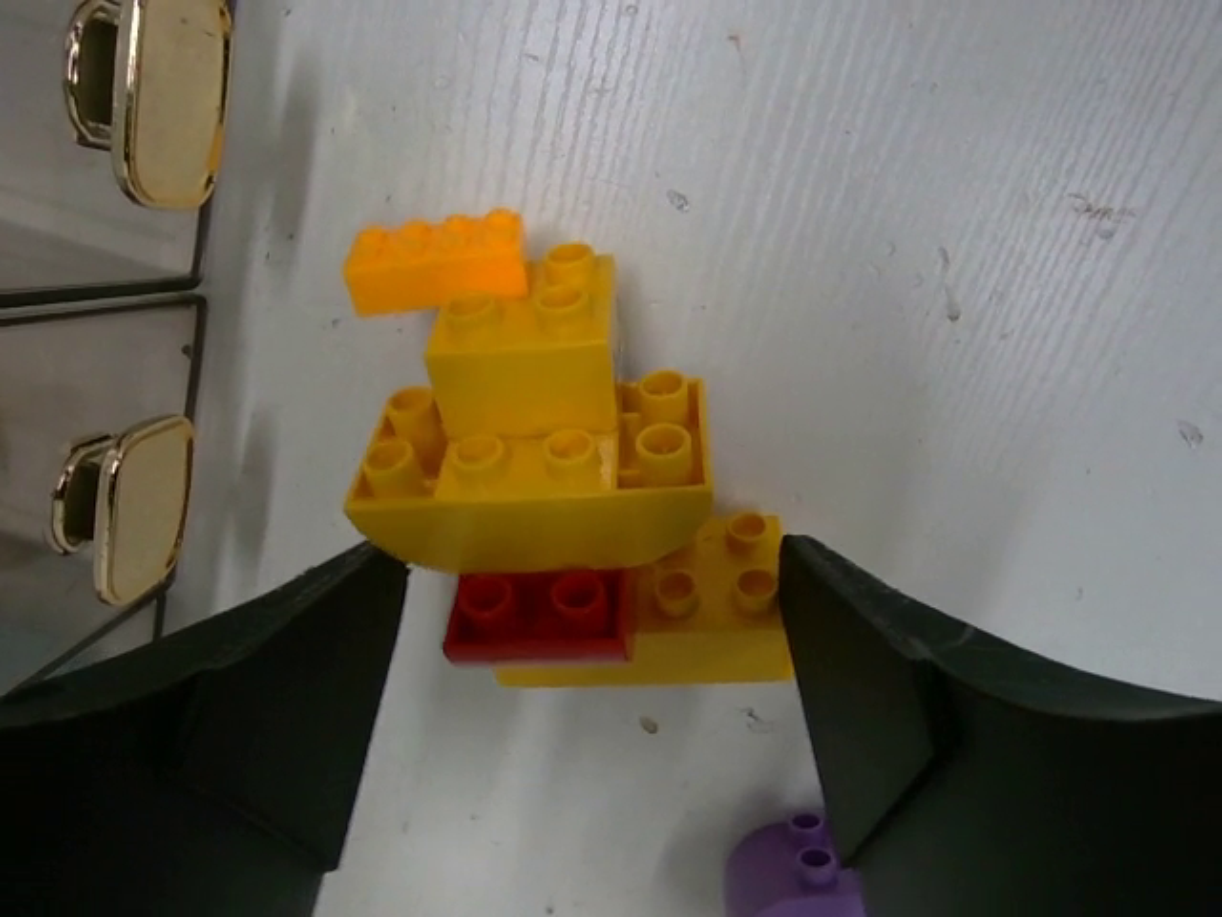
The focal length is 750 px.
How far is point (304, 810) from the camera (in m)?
0.102
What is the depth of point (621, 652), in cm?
12.4
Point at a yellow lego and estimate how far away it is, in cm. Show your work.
Location: (417, 266)
Edges: (344, 274), (522, 252)
Size in pixels = sqrt((522 - 344)^2 + (274 - 252)^2) = 179 px
Actual size: about 3.2 cm
Distance from the camera = focal length * actual size / size in pixels = 750 * 3.2 / 179 = 13.4 cm
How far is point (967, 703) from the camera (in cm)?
6.9
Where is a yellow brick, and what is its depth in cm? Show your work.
Location: (520, 367)
Edges: (430, 340), (613, 340)
Size in pixels = 613 - 430 = 183 px
Actual size: about 3.1 cm
Distance from the camera = focal length * actual size / size in pixels = 750 * 3.1 / 183 = 12.7 cm
